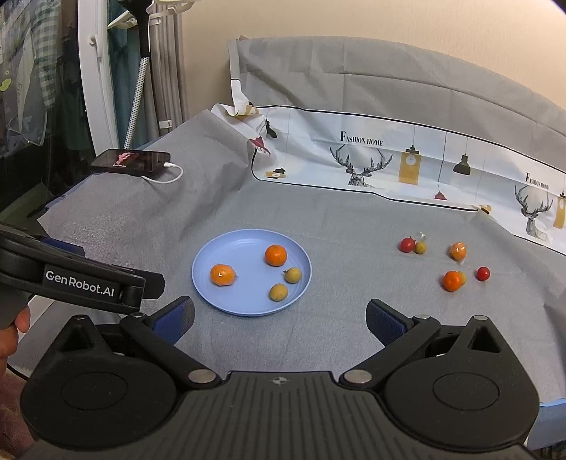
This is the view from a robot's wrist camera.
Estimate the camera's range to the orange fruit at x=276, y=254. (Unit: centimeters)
45 centimeters.
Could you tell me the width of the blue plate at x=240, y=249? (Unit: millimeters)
Just about 197 millimeters.
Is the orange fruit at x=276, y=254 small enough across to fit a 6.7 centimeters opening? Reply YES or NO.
YES
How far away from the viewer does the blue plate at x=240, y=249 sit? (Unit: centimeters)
It's about 49 centimeters away.
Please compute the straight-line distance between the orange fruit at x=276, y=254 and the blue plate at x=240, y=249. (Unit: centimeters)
7 centimeters
